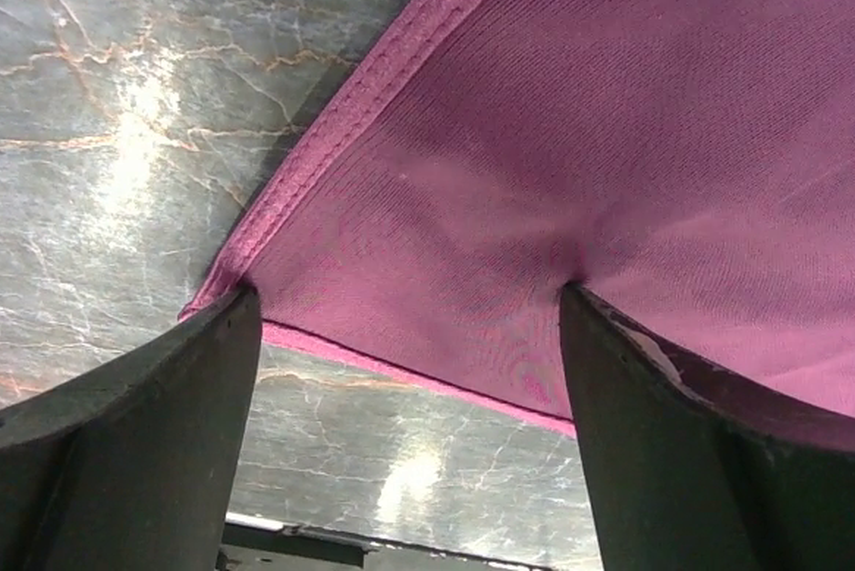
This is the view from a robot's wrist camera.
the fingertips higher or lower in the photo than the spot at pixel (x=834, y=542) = higher
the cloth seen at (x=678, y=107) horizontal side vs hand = right
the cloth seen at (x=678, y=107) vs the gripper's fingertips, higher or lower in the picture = higher
